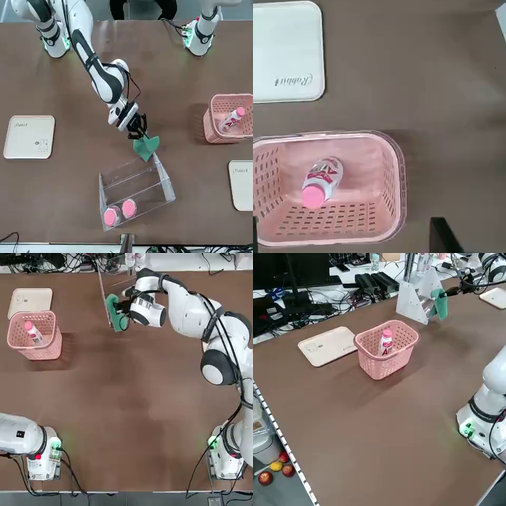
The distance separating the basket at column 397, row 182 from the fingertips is 35.2 centimetres.
